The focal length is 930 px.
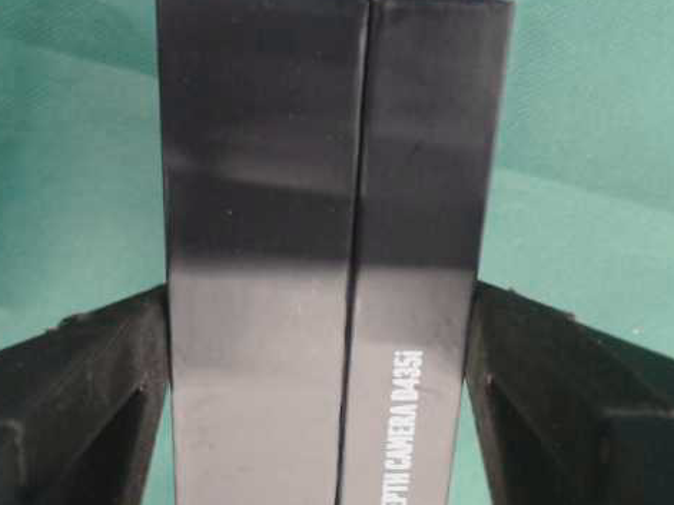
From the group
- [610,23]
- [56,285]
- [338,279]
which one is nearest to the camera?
[338,279]

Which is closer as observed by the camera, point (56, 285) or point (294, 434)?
point (294, 434)

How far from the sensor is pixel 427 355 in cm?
14.4

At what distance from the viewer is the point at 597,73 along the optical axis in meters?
0.259

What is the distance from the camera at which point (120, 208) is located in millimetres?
275

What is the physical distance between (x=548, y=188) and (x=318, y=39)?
168 mm

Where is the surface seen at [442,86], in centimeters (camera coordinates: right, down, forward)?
(1.3, -2.1, 11.9)

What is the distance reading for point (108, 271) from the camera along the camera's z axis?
28.2 centimetres

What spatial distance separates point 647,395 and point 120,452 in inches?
2.74

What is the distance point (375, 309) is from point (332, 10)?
0.046 metres

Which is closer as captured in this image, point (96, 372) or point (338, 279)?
point (96, 372)

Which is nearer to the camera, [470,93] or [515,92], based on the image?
[470,93]

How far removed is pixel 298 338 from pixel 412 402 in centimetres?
2.3

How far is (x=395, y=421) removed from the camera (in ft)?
0.493

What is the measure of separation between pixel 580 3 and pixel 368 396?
0.500 ft

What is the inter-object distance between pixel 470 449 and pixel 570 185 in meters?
0.090

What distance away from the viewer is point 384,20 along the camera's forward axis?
0.114 m

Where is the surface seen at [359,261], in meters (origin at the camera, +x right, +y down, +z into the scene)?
(0.003, 0.001, 0.133)

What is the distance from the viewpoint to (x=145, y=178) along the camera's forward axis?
0.272m

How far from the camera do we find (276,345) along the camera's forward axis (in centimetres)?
14.0

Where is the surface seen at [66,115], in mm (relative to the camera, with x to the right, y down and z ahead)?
(-78, -40, 267)

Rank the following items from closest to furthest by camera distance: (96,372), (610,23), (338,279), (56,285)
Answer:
1. (96,372)
2. (338,279)
3. (610,23)
4. (56,285)

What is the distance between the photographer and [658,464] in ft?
0.269
